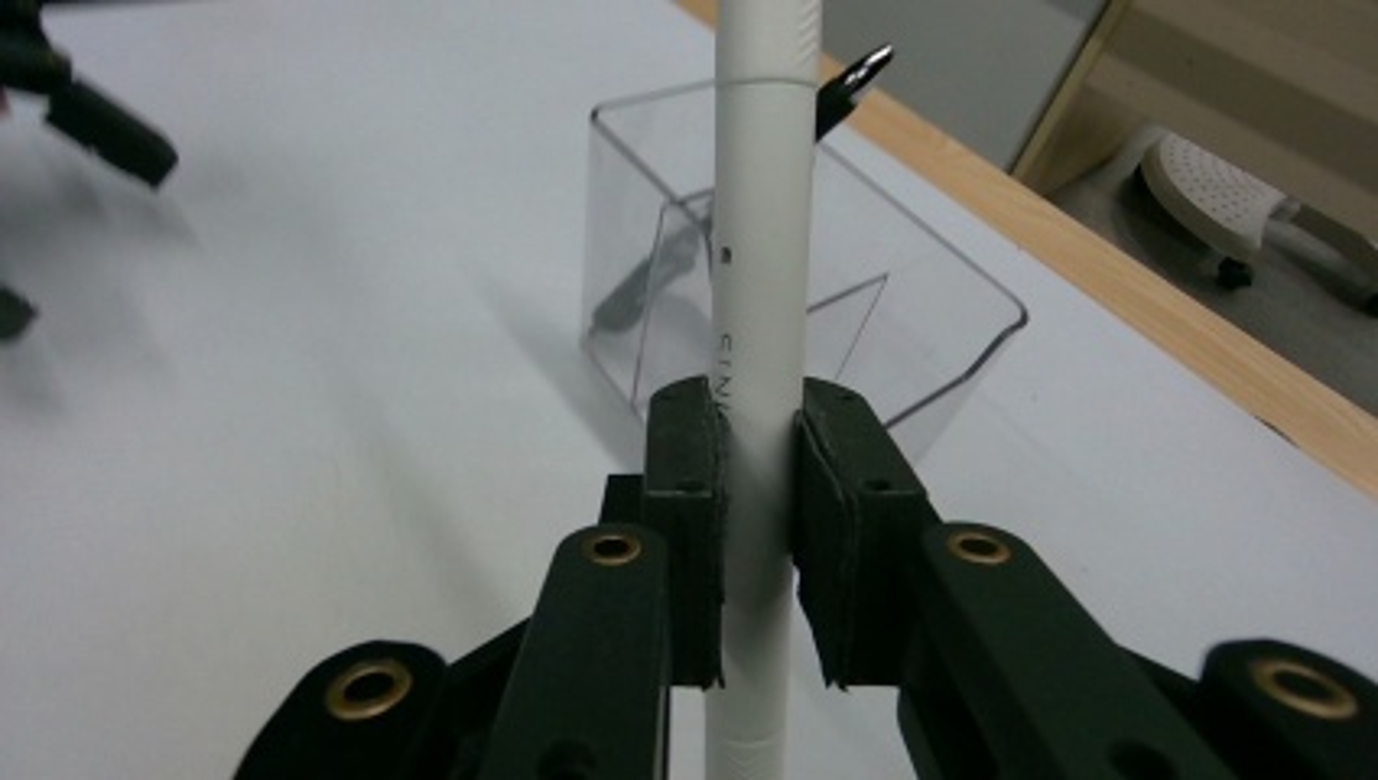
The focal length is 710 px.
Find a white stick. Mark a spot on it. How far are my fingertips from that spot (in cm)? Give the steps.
Where the fingertips would meet: pixel (743, 430), depth ~ 11.2 cm
White stick: pixel (752, 378), depth ~ 8.8 cm
Forward = object depth - fingertip depth = 8.8 - 11.2 = -2.4 cm
Right of the fingertips ~ -0.1 cm
Down from the fingertips ~ -0.8 cm
Distance = sqrt(forward**2 + right**2 + down**2) = sqrt((-2.4)**2 + (-0.1)**2 + (-0.8)**2) = 2.5 cm
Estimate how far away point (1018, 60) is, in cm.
132.6
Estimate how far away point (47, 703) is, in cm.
18.1
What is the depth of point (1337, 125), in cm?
107.8
